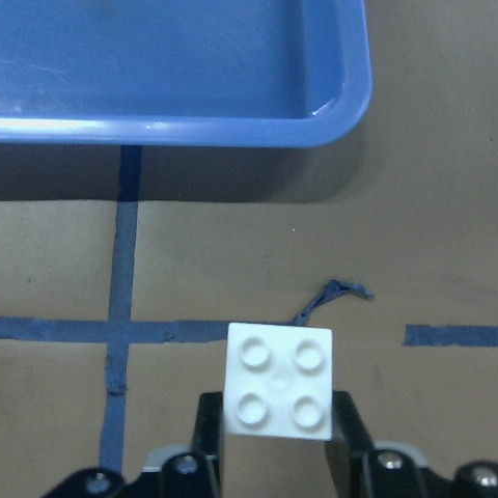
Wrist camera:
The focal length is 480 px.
width across the block:
3.1 cm.
viewer distance to the block:
14.0 cm.
